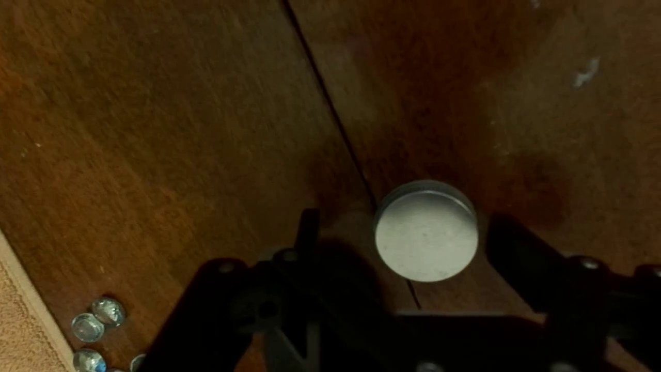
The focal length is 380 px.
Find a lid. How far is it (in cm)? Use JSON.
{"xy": [426, 235], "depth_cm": 15.5}
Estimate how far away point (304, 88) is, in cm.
15.4
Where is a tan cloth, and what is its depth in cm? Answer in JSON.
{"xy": [26, 310], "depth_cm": 22.2}
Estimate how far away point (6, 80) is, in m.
0.176
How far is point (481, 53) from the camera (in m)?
0.139
